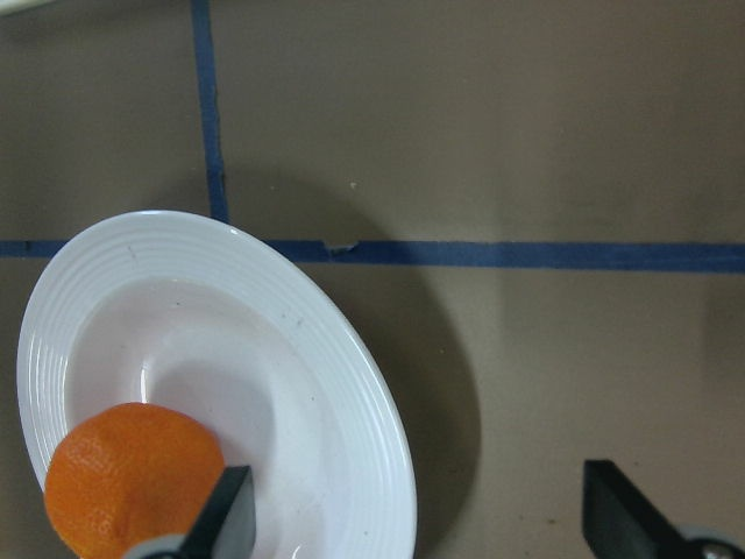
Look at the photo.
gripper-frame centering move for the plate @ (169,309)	left: 0.110 meters and up: 0.033 meters
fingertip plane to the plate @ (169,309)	0.101 meters
